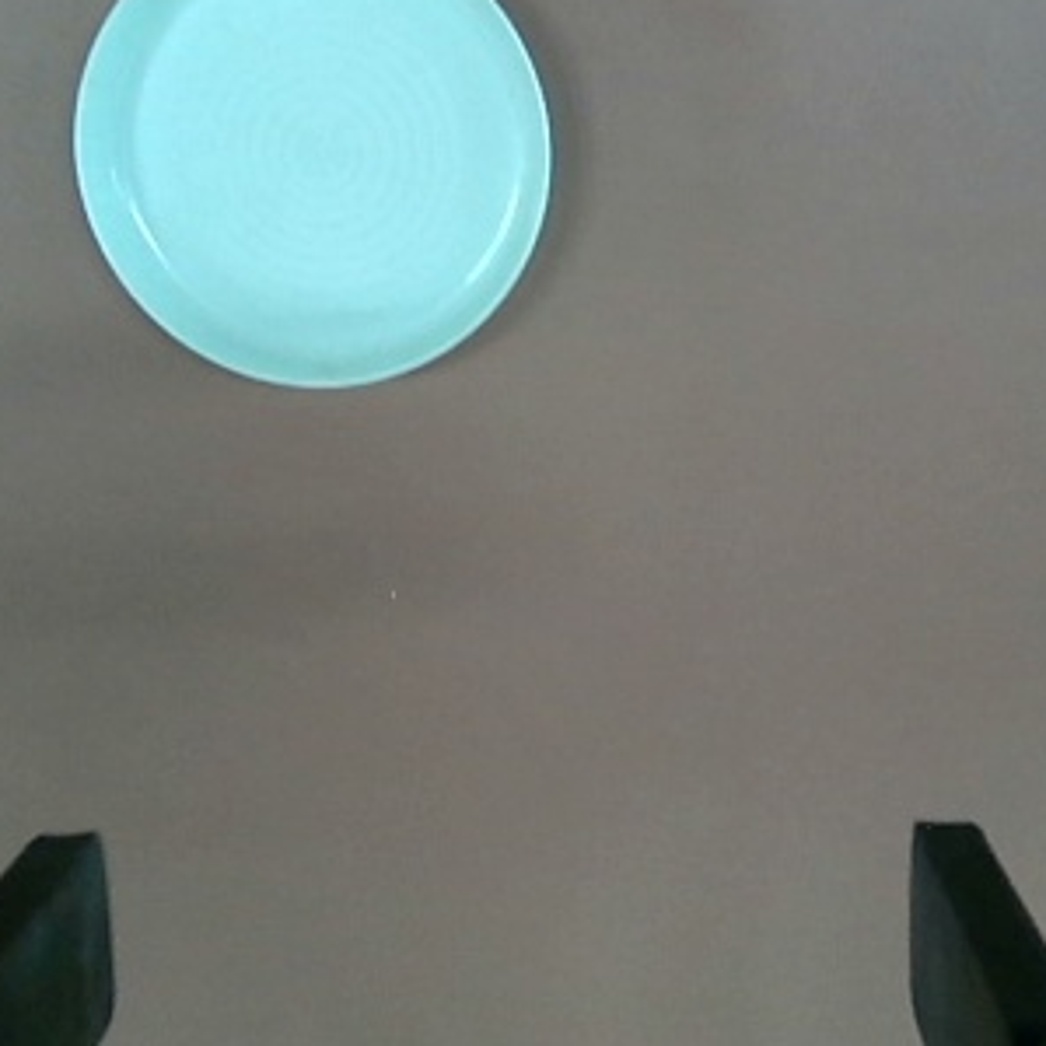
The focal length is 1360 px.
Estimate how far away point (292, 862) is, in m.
0.61
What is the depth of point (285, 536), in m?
0.58
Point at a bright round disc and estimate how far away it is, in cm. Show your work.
Position in the image: (316, 141)
Endpoints: (78, 148), (547, 148)
Apparent size = 547 − 78 = 469 px
Actual size ≈ 18.5 cm
Distance = focal length × actual size ÷ apparent size = 1360 × 18.5 ÷ 469 = 53.6 cm
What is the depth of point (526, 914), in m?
0.62
